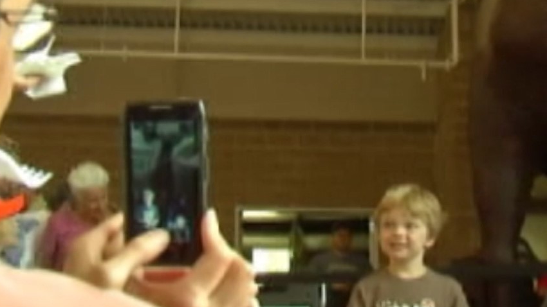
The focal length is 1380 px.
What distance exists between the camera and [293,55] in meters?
10.8

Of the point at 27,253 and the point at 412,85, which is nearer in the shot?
the point at 27,253

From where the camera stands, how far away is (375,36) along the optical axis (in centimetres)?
1091

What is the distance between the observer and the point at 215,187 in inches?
425

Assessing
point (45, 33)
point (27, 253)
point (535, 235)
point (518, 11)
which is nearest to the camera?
point (45, 33)

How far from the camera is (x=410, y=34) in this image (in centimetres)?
1088

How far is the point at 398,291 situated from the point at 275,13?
23.6 ft

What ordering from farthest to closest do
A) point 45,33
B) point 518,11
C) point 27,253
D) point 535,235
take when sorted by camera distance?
1. point 535,235
2. point 518,11
3. point 27,253
4. point 45,33

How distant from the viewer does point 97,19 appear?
35.7 ft

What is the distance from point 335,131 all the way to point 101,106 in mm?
1816

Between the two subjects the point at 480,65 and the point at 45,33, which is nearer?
the point at 45,33

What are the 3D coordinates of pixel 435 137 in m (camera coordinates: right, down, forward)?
(1.28, -0.12, 10.87)

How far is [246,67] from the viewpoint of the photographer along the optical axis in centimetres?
1089

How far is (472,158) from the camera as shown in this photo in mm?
4822

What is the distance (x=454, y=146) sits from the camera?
377 inches

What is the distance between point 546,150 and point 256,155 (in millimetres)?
6150

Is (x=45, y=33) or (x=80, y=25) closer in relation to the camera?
(x=45, y=33)

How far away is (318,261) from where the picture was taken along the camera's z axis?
9.50m

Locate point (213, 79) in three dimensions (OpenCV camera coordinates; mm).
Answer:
(-467, -575, 10852)

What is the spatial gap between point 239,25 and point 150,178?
31.9 ft

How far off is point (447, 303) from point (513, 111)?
1248 mm

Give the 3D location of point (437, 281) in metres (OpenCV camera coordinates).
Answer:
(0.43, 0.34, 3.64)

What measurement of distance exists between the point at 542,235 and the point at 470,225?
2.05ft
